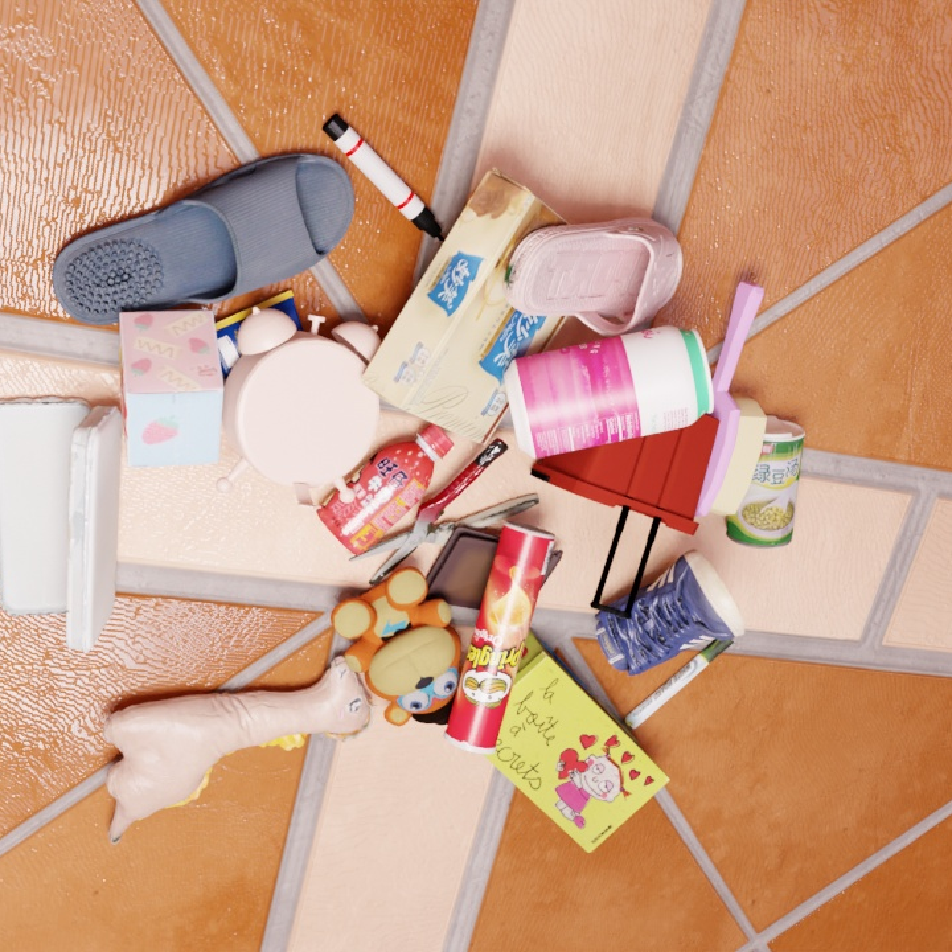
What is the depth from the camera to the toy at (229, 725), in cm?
118.2
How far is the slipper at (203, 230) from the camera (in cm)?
99.7
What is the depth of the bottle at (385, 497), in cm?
111.9
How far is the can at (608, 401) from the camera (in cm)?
104.1
